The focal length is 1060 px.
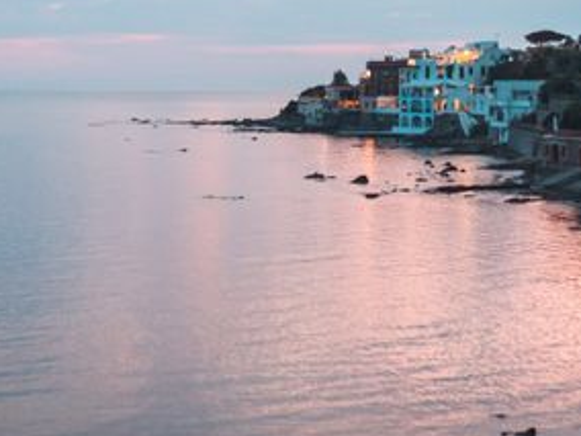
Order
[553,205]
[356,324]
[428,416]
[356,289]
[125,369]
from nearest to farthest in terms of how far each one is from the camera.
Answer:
[428,416] < [125,369] < [356,324] < [356,289] < [553,205]

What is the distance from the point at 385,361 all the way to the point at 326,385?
10.2ft

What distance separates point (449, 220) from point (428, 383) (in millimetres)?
35131

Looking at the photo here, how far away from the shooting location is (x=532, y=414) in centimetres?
2521

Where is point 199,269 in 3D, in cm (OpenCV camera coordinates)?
(-403, 223, 4748)

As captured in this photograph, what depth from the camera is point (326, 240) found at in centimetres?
5552

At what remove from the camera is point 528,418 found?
24905 millimetres

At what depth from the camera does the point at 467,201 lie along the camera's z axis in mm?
70902

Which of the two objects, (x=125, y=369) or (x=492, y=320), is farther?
(x=492, y=320)

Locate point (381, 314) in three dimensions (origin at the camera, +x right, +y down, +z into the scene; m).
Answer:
(3.19, 3.33, 37.32)

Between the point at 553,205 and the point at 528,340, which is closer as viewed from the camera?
the point at 528,340

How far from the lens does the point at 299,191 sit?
3123 inches

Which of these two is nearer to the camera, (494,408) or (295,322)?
(494,408)

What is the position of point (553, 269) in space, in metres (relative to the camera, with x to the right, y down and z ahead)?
(11.29, 2.18, 45.52)

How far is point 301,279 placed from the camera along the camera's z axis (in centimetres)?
4451

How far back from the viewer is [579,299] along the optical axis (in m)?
39.3

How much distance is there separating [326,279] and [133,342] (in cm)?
1269

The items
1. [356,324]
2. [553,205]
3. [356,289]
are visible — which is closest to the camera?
[356,324]

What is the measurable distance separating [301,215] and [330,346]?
33066 mm

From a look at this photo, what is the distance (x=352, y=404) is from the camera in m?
26.3

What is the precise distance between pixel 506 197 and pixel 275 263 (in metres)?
28.5

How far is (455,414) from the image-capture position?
995 inches

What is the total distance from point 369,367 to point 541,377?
4.67 meters
